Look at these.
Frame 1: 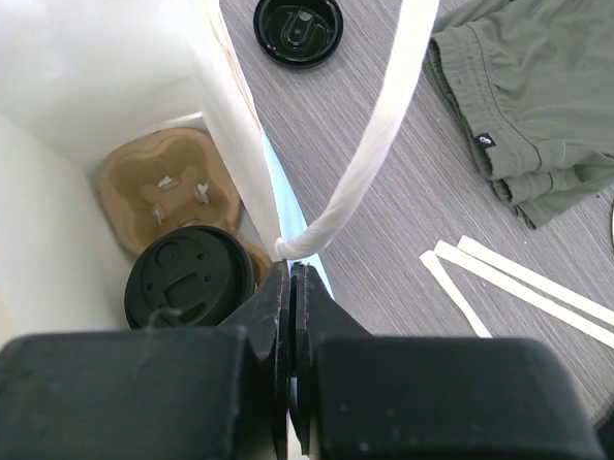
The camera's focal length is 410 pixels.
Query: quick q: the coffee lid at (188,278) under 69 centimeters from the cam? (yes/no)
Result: yes
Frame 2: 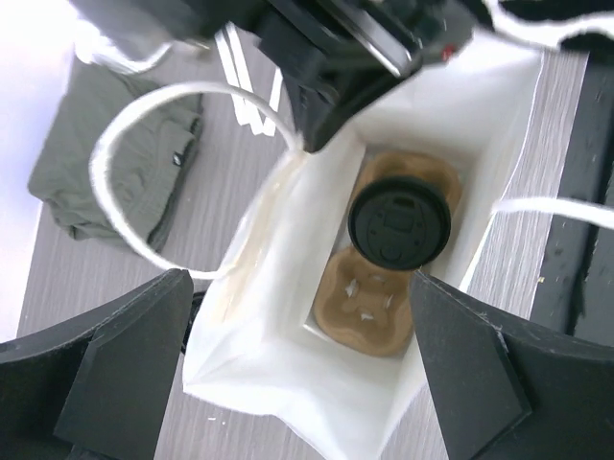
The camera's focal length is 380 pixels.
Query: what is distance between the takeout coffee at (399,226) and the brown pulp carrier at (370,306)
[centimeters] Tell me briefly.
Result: Estimated: 11.3 centimeters.
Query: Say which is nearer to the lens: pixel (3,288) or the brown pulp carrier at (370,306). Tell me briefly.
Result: The brown pulp carrier at (370,306).
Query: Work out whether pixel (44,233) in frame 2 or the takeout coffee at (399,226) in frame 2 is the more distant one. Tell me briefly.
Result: Pixel (44,233) in frame 2.
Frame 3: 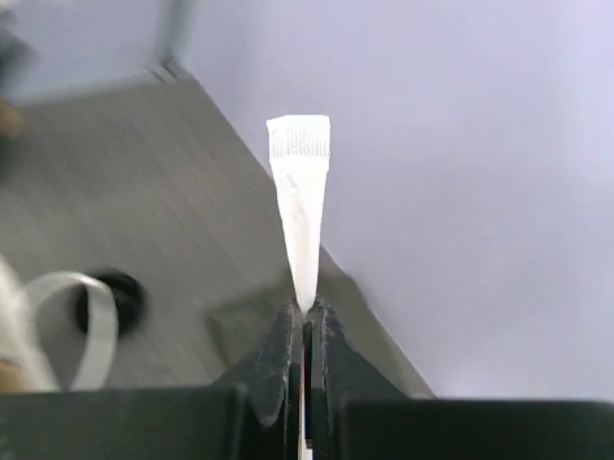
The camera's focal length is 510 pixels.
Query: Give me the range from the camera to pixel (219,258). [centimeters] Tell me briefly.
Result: Maybe 76.2 centimeters.
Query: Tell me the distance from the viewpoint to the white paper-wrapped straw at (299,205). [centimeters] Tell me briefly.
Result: Roughly 12.9 centimeters from the viewpoint.
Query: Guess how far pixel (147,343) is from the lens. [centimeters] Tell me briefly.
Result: About 65.2 centimeters from the camera.
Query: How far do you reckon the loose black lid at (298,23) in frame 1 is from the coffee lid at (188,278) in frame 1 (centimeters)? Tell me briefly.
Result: Around 29.2 centimeters, point to point.
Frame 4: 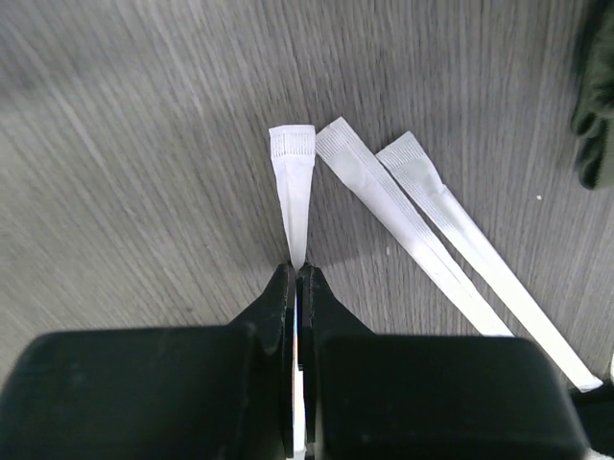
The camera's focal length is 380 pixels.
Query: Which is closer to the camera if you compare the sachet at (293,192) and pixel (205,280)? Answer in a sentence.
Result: The sachet at (293,192) is the nearer one.
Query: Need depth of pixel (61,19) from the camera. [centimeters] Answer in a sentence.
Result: The camera is 9.6 centimeters from pixel (61,19).
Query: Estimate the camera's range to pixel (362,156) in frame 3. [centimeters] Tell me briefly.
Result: Roughly 71.6 centimeters.
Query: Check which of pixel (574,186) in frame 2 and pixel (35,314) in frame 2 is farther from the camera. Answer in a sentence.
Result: Pixel (35,314) in frame 2 is the more distant one.
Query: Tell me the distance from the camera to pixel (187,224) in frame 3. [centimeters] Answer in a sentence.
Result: I'd estimate 77.5 centimeters.
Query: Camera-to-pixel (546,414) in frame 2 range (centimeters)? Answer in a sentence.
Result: Pixel (546,414) in frame 2 sits about 6.6 centimeters away.
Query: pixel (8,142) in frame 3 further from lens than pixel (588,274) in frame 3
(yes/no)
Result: yes
